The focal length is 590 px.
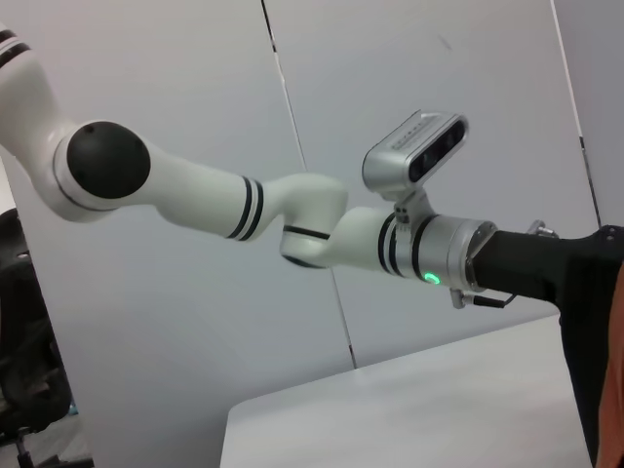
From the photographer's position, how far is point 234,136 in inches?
32.76

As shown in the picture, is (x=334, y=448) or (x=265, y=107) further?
(x=265, y=107)

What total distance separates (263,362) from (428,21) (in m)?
0.539

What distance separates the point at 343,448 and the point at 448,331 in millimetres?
322

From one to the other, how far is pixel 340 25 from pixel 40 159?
0.504m

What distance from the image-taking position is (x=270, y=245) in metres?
0.847

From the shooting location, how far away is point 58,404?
5.617 ft

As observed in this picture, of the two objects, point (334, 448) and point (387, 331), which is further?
point (387, 331)

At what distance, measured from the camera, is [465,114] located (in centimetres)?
85.0

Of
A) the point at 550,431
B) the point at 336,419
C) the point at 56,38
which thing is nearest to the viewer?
the point at 550,431

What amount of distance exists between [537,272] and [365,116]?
47.9 centimetres

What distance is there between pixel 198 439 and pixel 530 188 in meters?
0.604

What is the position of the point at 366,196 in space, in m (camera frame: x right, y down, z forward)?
(0.068, -0.056, 0.848)

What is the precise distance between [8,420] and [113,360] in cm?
108.9

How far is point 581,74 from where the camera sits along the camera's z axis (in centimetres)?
83.4

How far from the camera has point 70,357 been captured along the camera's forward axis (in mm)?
840

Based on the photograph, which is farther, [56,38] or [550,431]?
[56,38]

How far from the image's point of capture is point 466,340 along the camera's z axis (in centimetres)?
85.0

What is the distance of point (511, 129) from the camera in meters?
0.856

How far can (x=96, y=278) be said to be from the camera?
834mm

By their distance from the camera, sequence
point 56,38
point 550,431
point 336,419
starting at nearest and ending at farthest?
1. point 550,431
2. point 336,419
3. point 56,38

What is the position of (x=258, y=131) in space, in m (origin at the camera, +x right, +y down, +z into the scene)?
(-0.085, -0.147, 0.834)

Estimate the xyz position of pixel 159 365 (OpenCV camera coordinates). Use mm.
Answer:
(-228, 185, 848)
